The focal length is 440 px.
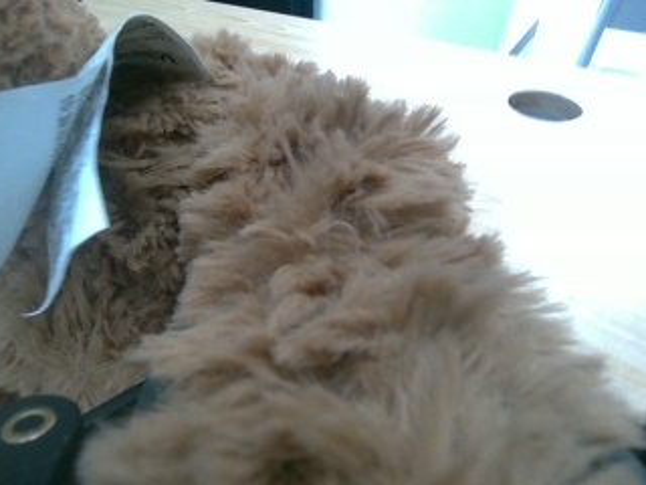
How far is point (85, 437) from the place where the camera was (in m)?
0.060

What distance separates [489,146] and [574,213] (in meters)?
0.071

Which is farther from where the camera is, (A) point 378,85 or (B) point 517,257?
(A) point 378,85

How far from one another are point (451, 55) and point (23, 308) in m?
0.400

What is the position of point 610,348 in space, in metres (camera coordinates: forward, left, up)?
(0.187, -0.115, -0.043)

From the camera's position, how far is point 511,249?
0.744 ft

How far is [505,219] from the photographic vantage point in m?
0.242

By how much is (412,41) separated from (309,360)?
43.2 cm

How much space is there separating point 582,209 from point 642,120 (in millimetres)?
127

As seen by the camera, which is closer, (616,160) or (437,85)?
(616,160)

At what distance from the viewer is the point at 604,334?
19.1cm

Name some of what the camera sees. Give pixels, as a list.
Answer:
- brown fur [340, 263]

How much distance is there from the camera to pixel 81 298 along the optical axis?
10.0cm

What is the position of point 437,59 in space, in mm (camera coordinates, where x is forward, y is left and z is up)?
(397, -100, 162)

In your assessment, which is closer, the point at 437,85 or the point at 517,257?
the point at 517,257

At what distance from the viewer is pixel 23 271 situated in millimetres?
98

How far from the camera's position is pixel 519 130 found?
312 millimetres

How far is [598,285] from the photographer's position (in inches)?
8.31
